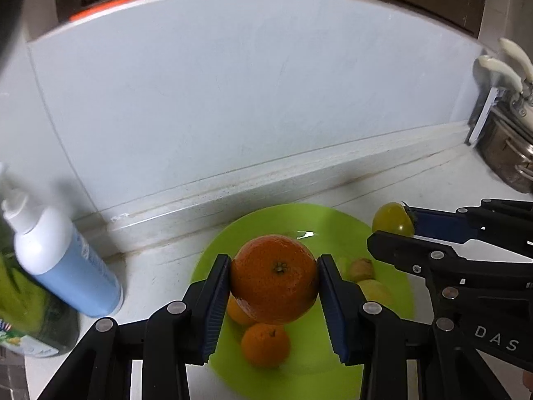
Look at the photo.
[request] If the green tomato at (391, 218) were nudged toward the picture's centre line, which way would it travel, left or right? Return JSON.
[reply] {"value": "left"}
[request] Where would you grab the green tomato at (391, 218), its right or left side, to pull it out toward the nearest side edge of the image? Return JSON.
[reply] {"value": "right"}
